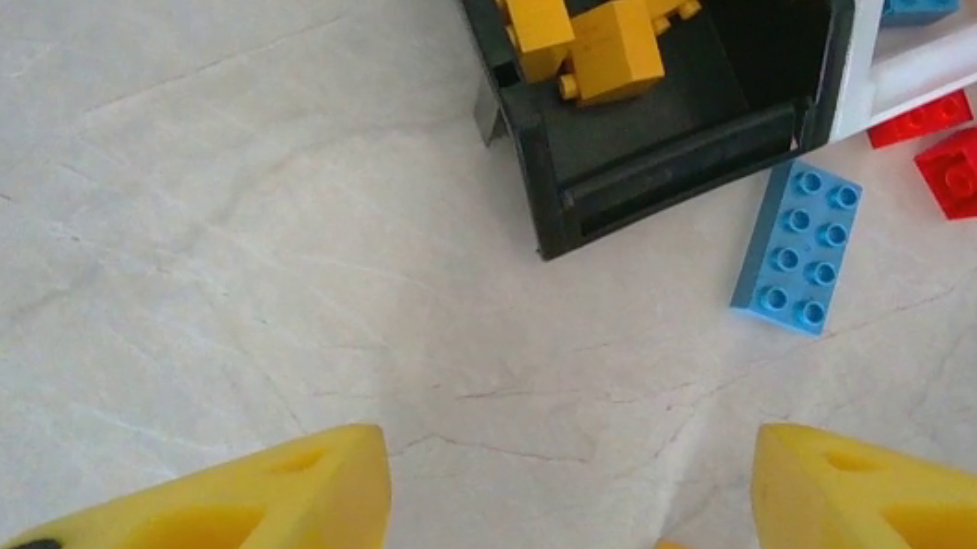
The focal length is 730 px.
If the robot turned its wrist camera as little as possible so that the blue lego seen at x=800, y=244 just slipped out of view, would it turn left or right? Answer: left
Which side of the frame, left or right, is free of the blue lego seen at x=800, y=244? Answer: left
